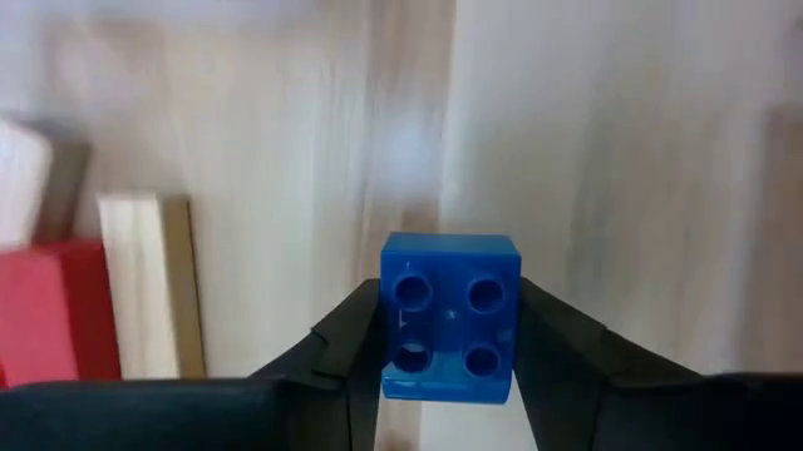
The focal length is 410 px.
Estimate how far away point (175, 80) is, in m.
0.14
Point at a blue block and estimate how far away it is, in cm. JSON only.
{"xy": [449, 283], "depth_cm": 8.9}
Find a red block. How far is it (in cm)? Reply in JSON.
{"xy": [57, 317], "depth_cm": 13.3}
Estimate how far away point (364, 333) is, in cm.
7.4
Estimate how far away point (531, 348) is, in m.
0.08
